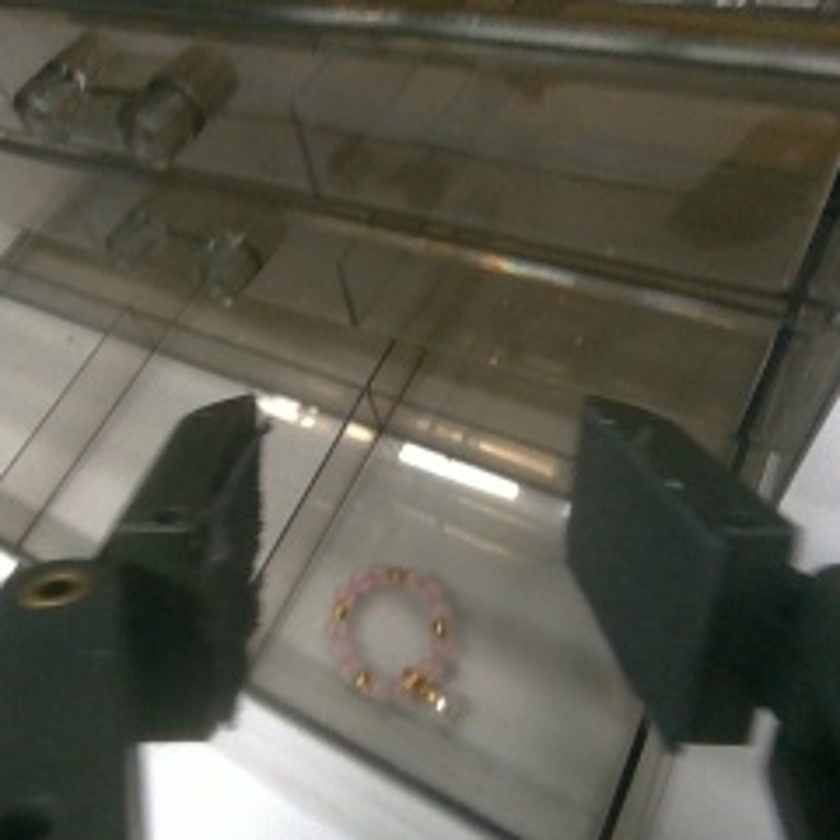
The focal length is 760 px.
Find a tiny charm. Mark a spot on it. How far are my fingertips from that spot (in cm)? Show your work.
Where the fingertips would meet: pixel (402, 463), depth ≈ 11.2 cm
Tiny charm: pixel (418, 691), depth ≈ 14.9 cm
Forward = object depth − fingertip depth = 14.9 − 11.2 = 3.7 cm
Right of the fingertips ≈ 0.6 cm
Down from the fingertips ≈ 4.7 cm
Total distance = √(forward² + right² + down²) = √(3.7² + 0.6² + 4.7²) = 6.0 cm
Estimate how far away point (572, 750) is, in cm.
13.8
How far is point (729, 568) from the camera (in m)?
0.07
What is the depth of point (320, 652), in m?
0.16
